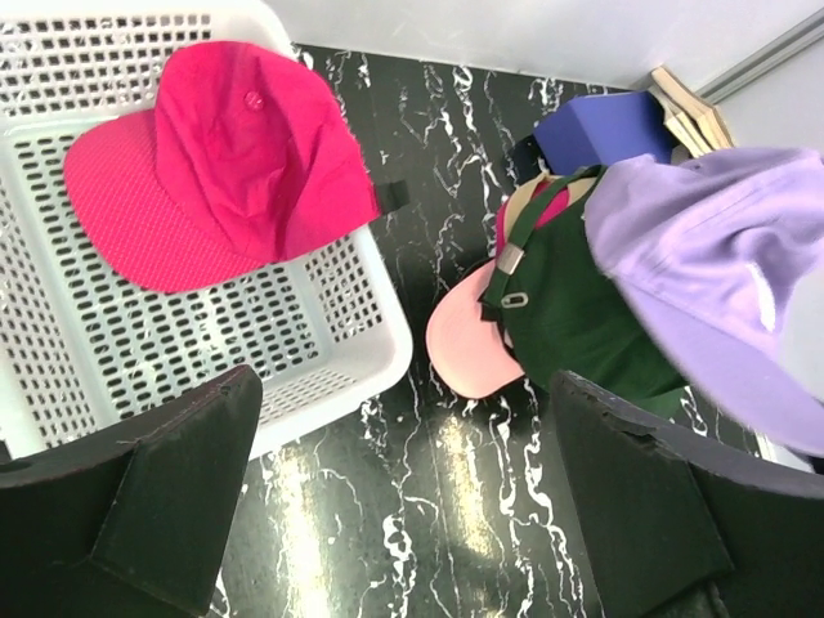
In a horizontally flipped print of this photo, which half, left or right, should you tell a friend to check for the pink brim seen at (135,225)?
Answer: right
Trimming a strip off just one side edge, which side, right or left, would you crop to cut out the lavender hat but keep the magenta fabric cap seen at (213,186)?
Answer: right
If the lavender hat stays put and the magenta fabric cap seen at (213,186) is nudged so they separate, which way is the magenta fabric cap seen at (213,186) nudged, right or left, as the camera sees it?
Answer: left
